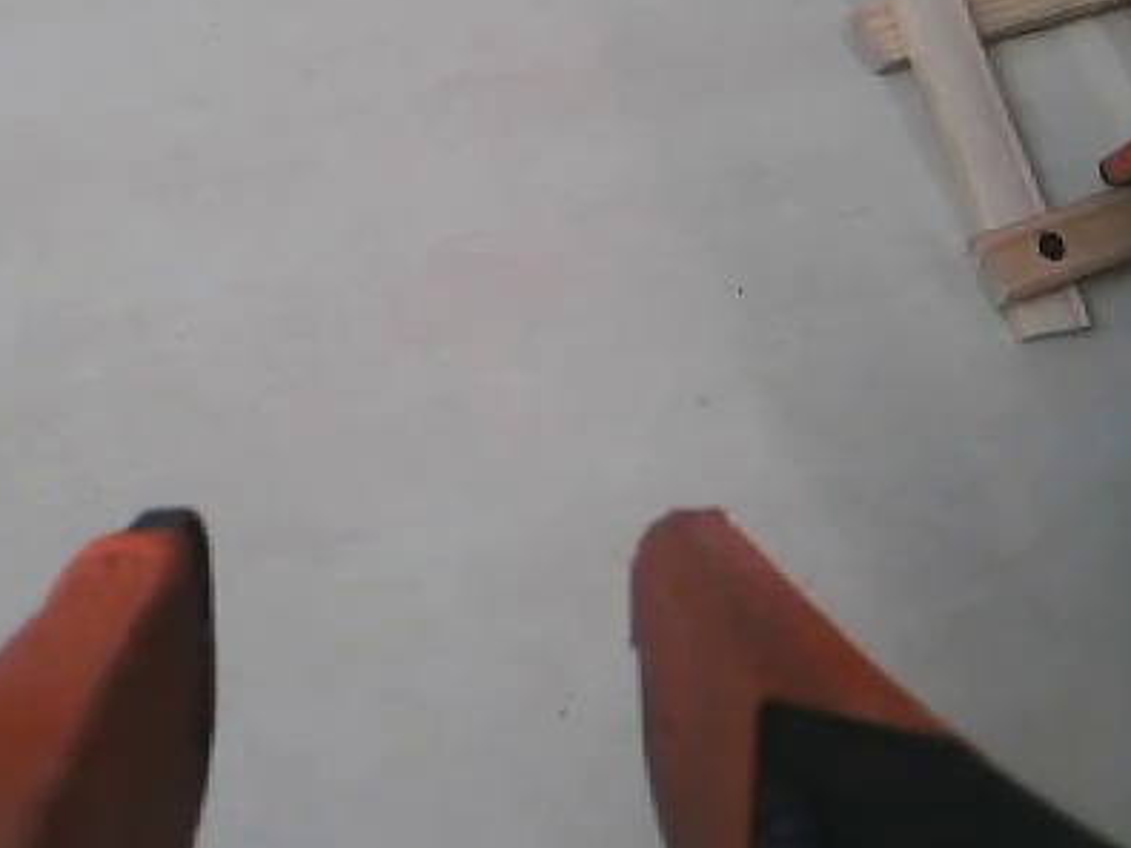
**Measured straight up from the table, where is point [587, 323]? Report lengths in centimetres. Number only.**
0.0

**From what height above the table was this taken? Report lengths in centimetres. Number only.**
29.7

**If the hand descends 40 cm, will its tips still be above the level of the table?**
no

